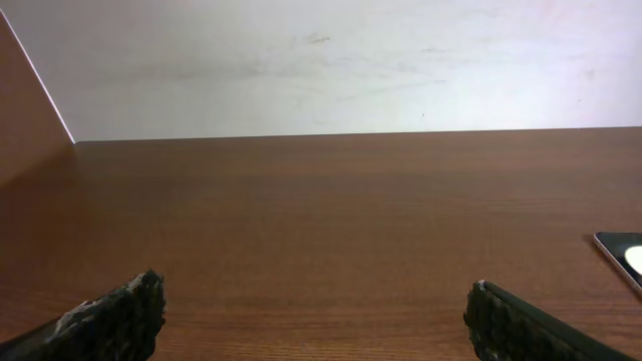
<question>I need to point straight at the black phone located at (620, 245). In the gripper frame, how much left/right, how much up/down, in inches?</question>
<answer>Go 12 inches right and 5 inches down.</answer>
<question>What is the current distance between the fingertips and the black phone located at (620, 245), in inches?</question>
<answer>15 inches, roughly.</answer>
